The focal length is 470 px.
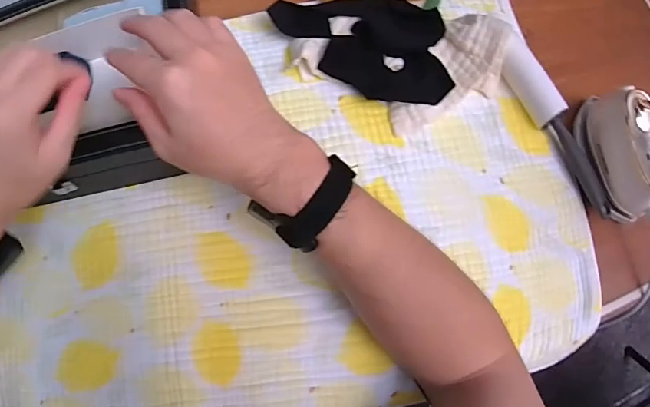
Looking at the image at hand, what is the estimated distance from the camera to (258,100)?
12.56 inches

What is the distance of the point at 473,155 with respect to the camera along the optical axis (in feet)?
1.578

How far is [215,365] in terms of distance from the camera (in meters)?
0.417

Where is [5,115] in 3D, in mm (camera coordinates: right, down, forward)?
(-190, -54, 234)

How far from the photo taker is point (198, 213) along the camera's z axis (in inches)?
17.99

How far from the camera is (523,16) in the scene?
21.09 inches

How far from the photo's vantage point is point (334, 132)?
18.96 inches

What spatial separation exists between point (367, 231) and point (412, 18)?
0.277m

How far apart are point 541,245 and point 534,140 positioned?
0.110 meters

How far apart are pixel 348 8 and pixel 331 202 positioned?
0.285 metres

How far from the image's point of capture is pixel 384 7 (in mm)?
492

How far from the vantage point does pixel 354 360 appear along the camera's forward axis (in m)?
0.422

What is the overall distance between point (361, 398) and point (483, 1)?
0.475 metres

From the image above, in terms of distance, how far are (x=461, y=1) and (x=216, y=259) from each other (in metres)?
0.424

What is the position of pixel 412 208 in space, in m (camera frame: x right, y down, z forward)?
(0.087, 0.005, 0.461)

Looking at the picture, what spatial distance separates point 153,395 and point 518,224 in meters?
0.395

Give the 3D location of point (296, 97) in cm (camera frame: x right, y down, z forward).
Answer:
(-2.8, -11.1, 49.5)

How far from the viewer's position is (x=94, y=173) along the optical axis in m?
0.422
